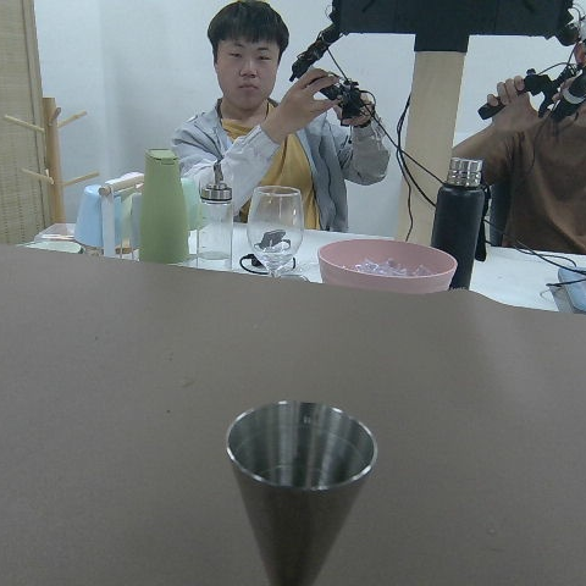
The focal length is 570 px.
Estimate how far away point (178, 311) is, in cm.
57.8
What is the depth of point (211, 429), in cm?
38.7
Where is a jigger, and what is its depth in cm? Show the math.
Location: (303, 457)
Opposite edges: (286, 401), (331, 542)
Apparent span = sqrt((331 - 286)^2 + (542 - 401)^2) = 148 px
True span: about 4.8 cm
Distance = focal length * true span / apparent span = 570 * 4.8 / 148 = 18.5 cm
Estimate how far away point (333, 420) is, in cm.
19.6
